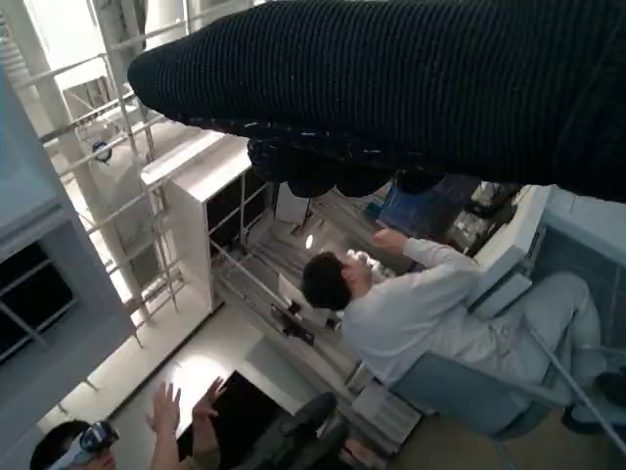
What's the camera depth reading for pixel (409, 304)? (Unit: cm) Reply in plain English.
Seen from the camera, pixel (409, 304) lies at a depth of 104.5 cm.

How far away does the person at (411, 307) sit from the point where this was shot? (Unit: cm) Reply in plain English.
The image puts the person at (411, 307) at a depth of 104.3 cm.

